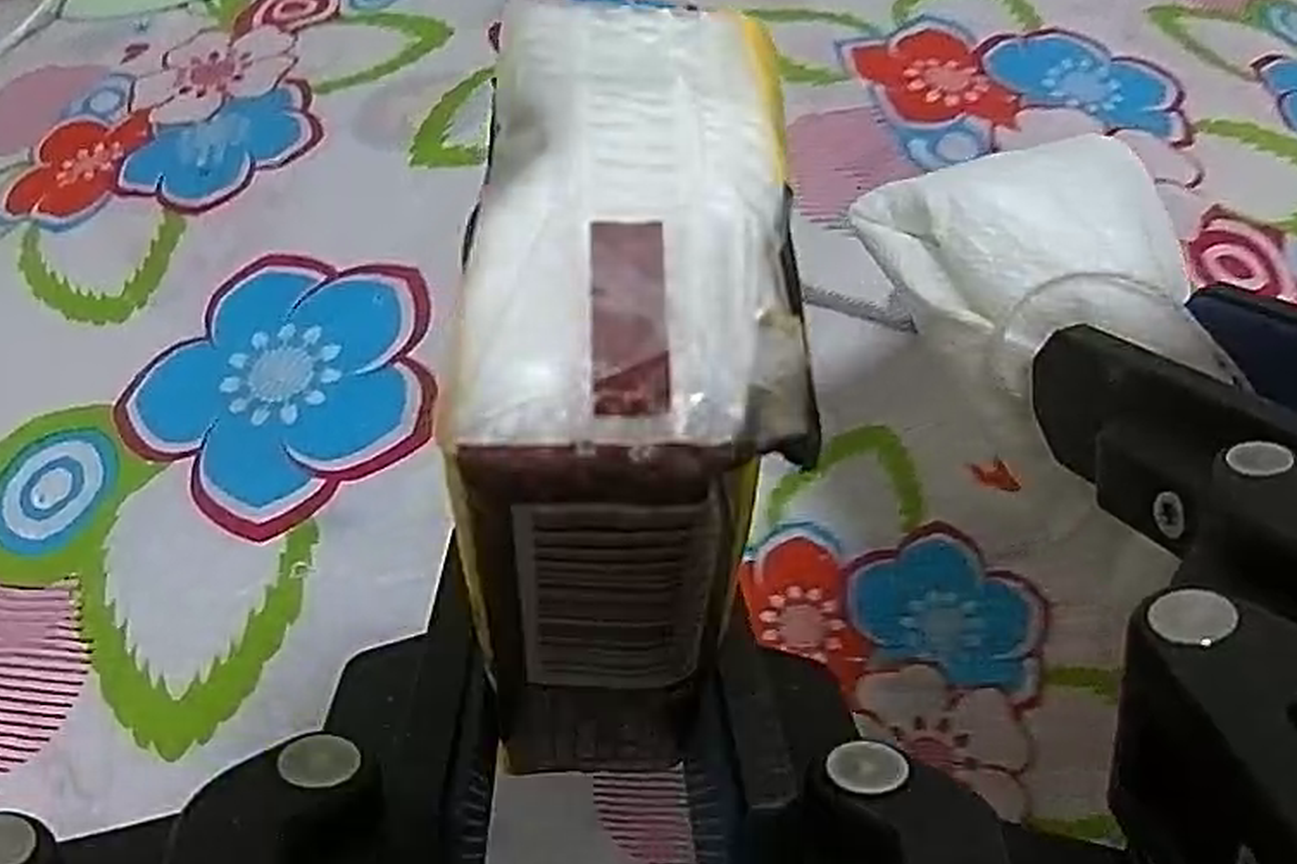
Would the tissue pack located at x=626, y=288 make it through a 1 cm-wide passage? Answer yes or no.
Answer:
no
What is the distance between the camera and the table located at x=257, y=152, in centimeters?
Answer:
34.7 cm
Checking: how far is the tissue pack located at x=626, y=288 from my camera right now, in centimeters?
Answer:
6.8 cm
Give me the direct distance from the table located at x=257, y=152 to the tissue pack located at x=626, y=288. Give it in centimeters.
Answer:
30.4 cm
